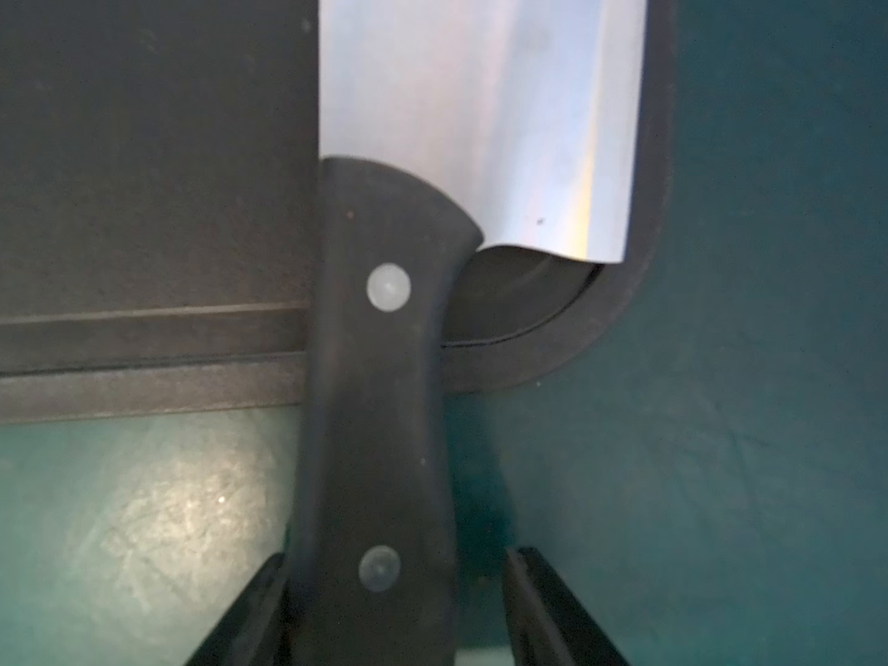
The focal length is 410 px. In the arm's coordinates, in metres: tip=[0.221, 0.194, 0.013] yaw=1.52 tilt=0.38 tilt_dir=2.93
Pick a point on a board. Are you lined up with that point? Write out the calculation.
Board: at (62, 190)
Going straight down, the gripper lands at: (411, 597)
Gap right in the image ≈ -0.072 m
Gap up in the image ≈ 0.083 m
Image right, in the arm's axes = (cos(yaw), sin(yaw)) = (cos(1.52), sin(1.52)) = (0.051, 0.999)
Image up, in the arm's axes = (-sin(yaw), cos(yaw)) = (-0.999, 0.051)
Move = gap right · image right + gap up · image up = -0.072 · (0.051, 0.999) + 0.083 · (-0.999, 0.051) = (-0.087, -0.068) m
Goal = tip + move = (0.221, 0.194) + (-0.087, -0.068) = (0.134, 0.126) m
Distance to move = √((-0.087)² + (-0.068)²) = 0.110 m
Lined up (within 0.02 m)? 0.110 ≥ 0.02, so no
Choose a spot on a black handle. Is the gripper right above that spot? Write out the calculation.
Black handle: at (378, 414)
Going straight down, the gripper lands at: (411, 597)
Gap right in the image ≈ -0.008 m
Gap up in the image ≈ 0.044 m
Image right, in the arm's axes = (cos(yaw), sin(yaw)) = (cos(1.52), sin(1.52)) = (0.051, 0.999)
Image up, in the arm's axes = (-sin(yaw), cos(yaw)) = (-0.999, 0.051)
Move = gap right · image right + gap up · image up = -0.008 · (0.051, 0.999) + 0.044 · (-0.999, 0.051) = (-0.044, -0.006) m
Goal = tip + move = (0.221, 0.194) + (-0.044, -0.006) = (0.177, 0.188) m
Distance to move = √((-0.044)² + (-0.006)²) = 0.044 m
Lined up (within 0.02 m)? 0.044 ≥ 0.02, so no
